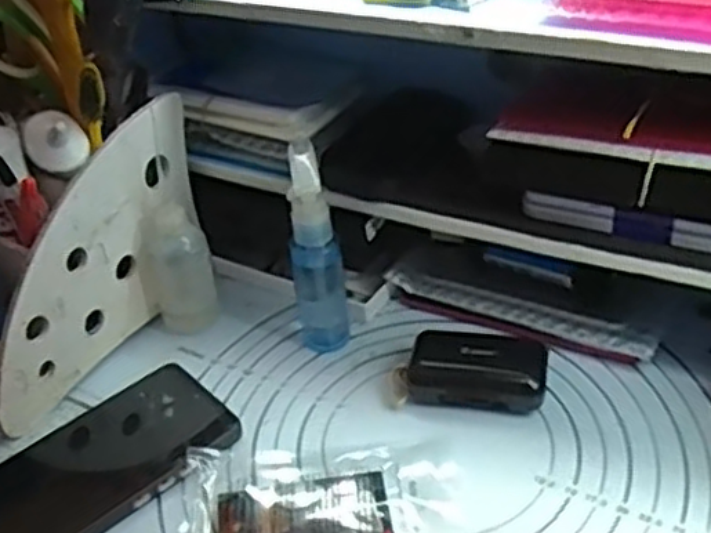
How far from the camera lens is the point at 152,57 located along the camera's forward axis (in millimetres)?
578

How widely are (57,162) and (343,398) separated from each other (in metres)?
0.21

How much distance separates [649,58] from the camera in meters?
0.40

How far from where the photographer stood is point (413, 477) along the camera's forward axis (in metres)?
0.48

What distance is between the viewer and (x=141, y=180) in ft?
1.76

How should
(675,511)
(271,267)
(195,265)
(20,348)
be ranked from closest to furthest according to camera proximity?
1. (675,511)
2. (20,348)
3. (195,265)
4. (271,267)

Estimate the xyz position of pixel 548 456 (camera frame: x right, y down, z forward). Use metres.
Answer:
(0.102, 0.101, 0.479)

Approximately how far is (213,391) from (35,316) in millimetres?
116

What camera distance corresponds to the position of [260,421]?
51.2 centimetres

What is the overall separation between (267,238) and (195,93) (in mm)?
113

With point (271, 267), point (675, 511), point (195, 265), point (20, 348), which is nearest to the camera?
point (675, 511)

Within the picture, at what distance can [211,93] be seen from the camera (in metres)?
0.58

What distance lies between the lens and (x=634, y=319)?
0.54 meters

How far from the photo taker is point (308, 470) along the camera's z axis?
0.48m

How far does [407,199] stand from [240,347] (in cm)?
14.8

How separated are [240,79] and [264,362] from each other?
18.7cm

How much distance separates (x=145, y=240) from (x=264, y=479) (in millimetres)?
170

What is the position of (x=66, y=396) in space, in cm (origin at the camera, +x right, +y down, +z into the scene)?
(-17.7, 8.0, 53.6)

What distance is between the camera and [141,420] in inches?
23.66

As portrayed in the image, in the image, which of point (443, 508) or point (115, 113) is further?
point (115, 113)

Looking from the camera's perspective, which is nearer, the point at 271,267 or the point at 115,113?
the point at 115,113

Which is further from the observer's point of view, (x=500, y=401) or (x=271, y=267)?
(x=271, y=267)

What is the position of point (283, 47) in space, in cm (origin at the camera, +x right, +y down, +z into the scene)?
(-4.8, -14.5, 58.5)
